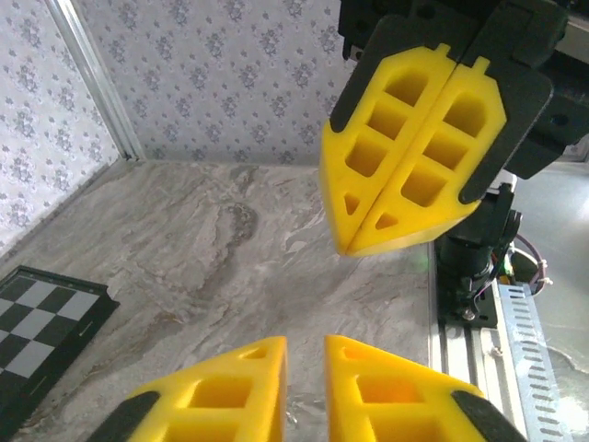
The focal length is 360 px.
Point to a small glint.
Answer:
(291,413)

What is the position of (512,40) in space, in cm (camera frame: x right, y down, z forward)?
(5.9, -5.0, 9.9)

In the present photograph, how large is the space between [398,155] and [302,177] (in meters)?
0.627

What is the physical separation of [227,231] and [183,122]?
37.4cm

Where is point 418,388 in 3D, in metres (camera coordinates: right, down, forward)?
(0.022, 0.030, 0.066)

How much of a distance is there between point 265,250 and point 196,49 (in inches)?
17.88

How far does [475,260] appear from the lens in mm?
463

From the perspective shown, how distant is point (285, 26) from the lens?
663 mm

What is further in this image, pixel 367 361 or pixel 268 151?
pixel 268 151

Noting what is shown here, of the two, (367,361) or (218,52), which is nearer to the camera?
(367,361)

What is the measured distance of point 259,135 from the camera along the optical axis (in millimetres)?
832

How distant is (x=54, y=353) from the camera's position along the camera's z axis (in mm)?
437

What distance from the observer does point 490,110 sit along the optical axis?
0.100m

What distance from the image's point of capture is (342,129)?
0.359 ft

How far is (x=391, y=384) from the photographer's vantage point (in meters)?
0.071

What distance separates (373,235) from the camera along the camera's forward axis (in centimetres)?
10.8

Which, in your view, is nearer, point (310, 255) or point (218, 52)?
point (310, 255)

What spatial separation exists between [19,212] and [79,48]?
367 mm
